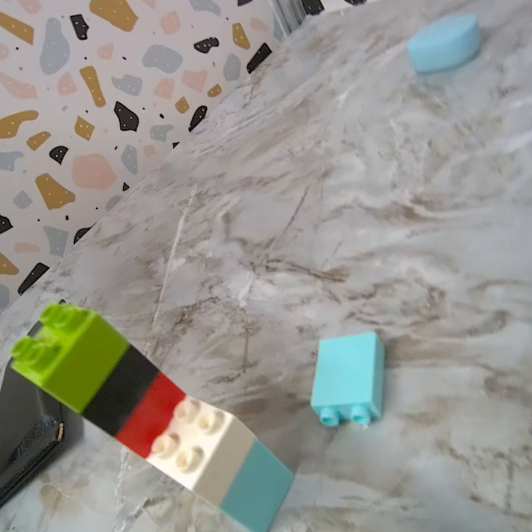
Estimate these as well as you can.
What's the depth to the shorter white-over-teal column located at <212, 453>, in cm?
That's 17 cm.
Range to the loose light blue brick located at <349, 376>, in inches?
That's 8 in.
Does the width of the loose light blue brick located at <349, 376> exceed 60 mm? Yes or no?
no
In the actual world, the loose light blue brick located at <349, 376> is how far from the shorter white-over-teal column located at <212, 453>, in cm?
Estimated: 8 cm.
